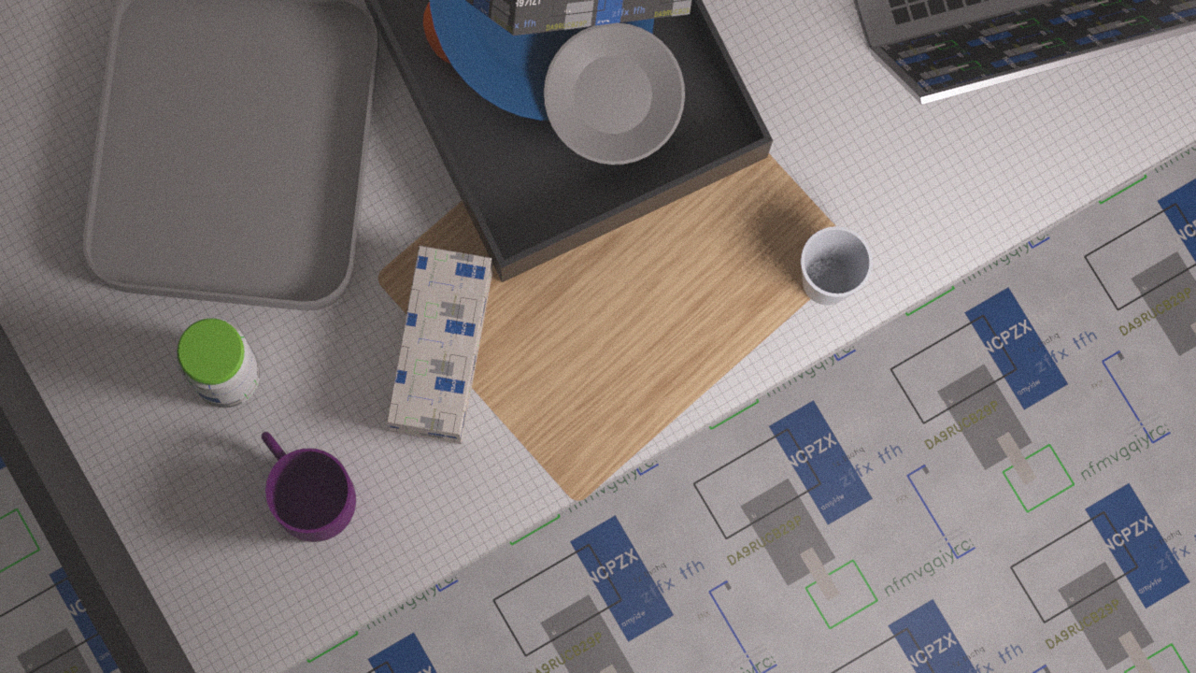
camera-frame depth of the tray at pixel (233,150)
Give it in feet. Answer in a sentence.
The distance between the lens and the tray at pixel (233,150) is 9.9 ft.
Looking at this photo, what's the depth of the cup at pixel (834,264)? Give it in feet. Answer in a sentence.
The scene depth at the cup at pixel (834,264) is 9.8 ft.
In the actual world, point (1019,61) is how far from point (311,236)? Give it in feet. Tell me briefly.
As the crow flies, point (1019,61) to point (311,236) is 2.4 ft.
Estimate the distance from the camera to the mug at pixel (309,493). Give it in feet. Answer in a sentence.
Along the camera's viewing axis, the mug at pixel (309,493) is 9.7 ft out.
